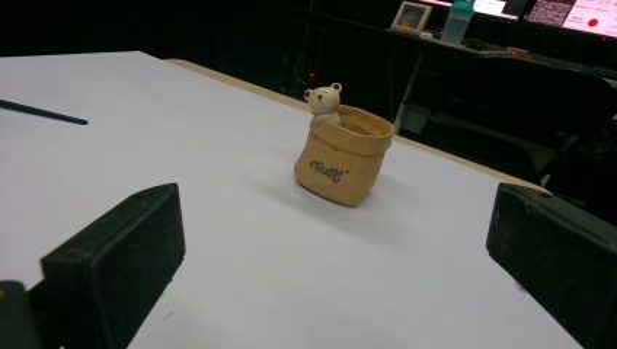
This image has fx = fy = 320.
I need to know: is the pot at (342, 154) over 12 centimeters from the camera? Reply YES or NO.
YES

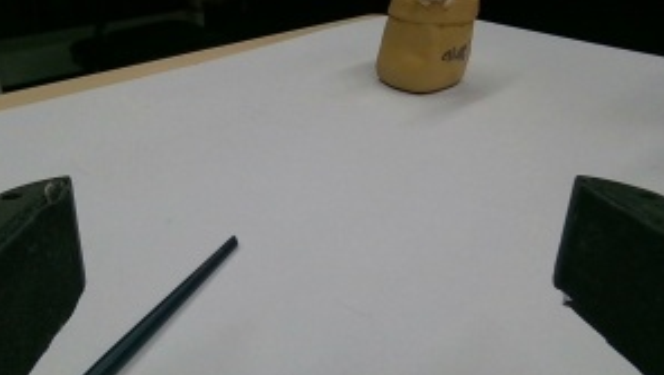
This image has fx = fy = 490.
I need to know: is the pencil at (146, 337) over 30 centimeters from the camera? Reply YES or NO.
NO

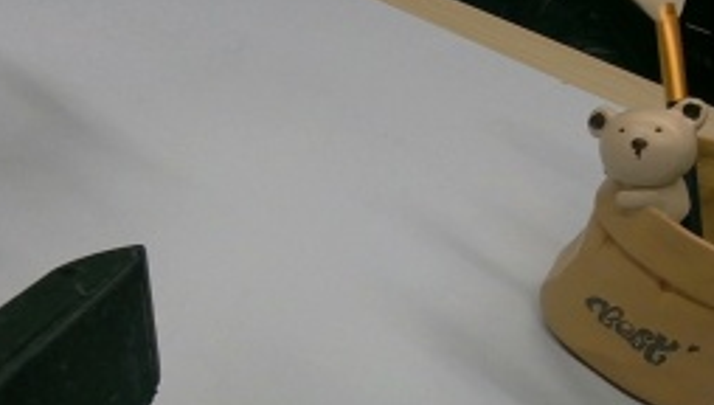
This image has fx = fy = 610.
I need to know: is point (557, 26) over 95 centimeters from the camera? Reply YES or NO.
YES

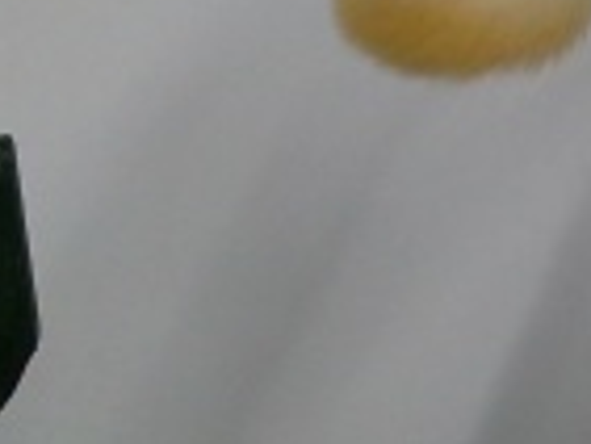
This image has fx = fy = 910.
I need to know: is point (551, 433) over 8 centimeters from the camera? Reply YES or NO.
YES

